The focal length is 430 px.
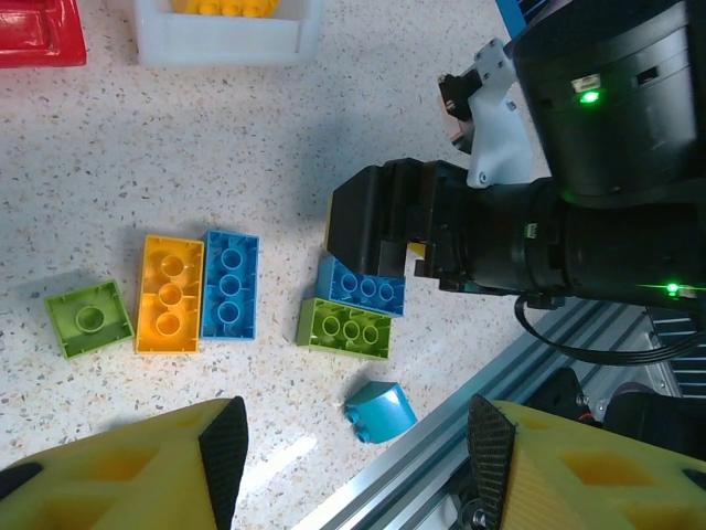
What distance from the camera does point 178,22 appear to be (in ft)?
0.794

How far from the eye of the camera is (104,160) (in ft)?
0.816

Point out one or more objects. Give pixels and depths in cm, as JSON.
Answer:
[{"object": "orange brick", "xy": [169, 293], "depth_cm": 23.6}, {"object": "long blue brick", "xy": [230, 285], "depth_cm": 25.7}, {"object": "green square", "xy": [88, 318], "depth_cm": 21.3}]

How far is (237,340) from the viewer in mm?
248

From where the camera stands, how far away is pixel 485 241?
212mm

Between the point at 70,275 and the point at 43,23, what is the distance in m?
0.125

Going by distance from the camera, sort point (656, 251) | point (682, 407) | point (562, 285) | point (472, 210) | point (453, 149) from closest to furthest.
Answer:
point (656, 251), point (562, 285), point (472, 210), point (682, 407), point (453, 149)

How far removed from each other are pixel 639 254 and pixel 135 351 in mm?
234

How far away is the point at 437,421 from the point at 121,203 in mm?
278

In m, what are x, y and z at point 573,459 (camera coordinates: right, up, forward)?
(0.034, -0.030, 0.066)

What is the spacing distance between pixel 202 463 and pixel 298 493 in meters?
0.230

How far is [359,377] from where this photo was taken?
1.028ft

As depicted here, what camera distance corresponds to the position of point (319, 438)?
287 mm

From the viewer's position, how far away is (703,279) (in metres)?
0.146

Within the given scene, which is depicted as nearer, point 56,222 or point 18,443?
point 18,443

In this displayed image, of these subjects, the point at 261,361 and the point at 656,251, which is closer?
the point at 656,251

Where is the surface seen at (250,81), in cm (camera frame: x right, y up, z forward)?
(-7.5, 13.4, 31.3)

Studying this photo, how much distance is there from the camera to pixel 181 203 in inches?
10.56
